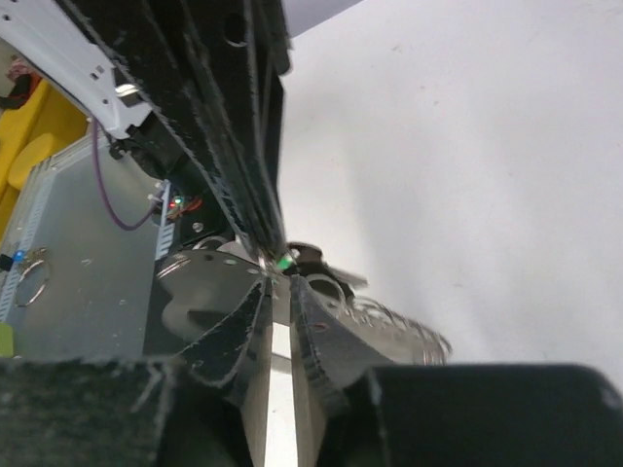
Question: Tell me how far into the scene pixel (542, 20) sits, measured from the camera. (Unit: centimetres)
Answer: 48

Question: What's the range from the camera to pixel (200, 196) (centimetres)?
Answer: 58

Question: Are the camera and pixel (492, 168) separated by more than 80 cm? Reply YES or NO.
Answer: NO

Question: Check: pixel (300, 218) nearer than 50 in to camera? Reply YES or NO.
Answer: YES

